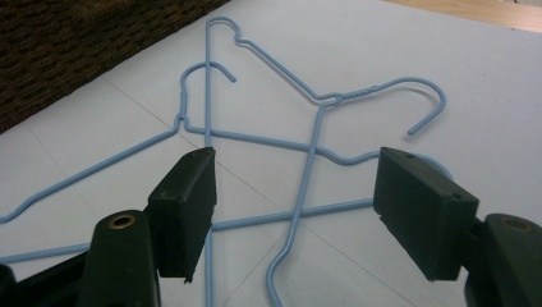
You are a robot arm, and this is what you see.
the white sheet at (x=478, y=77) distance from viewpoint: 24.7 centimetres
farther of pixel (x=330, y=87) and pixel (x=446, y=289): Pixel (x=330, y=87)
front-most of pixel (x=216, y=33), pixel (x=95, y=110): Pixel (x=95, y=110)
far object pixel (x=67, y=40) vs pixel (x=272, y=256): Pixel (x=67, y=40)
depth of pixel (x=252, y=14): 36.9 centimetres
direct distance pixel (x=272, y=256)–the white sheet at (x=478, y=77): 23.9 centimetres
Euclidean pixel (x=252, y=14)–pixel (x=330, y=87): 18.0 centimetres
